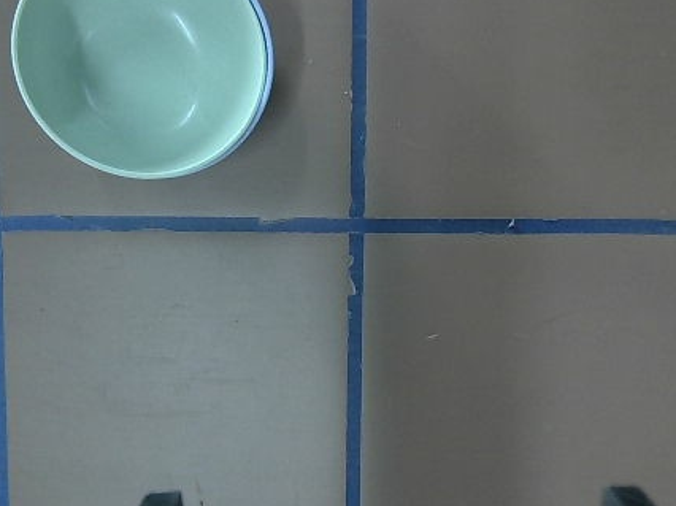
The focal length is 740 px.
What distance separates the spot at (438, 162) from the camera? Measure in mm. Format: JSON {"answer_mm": 479}
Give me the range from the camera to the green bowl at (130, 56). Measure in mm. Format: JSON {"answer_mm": 458}
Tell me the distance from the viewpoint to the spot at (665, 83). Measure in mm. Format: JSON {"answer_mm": 473}
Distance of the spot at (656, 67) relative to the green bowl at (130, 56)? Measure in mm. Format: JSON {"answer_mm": 334}
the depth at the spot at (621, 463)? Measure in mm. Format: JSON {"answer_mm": 498}
